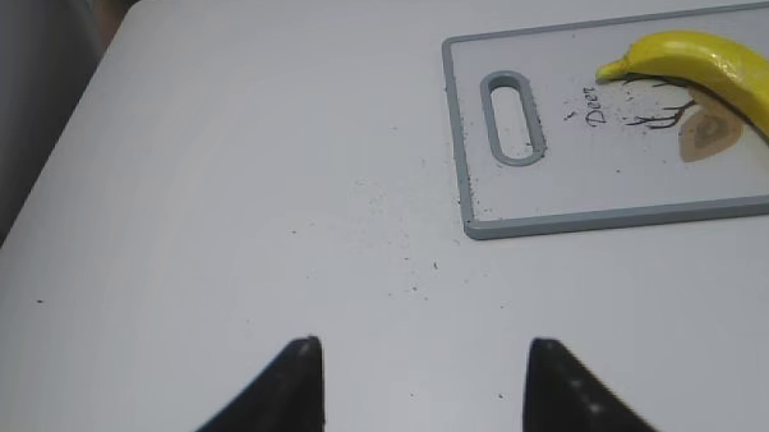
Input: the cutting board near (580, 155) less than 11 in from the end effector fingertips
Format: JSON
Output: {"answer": false}
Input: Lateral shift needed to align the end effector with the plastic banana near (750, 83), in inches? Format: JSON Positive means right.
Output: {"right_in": 9.2}
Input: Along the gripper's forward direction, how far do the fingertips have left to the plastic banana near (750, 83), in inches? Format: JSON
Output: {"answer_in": 13.8}
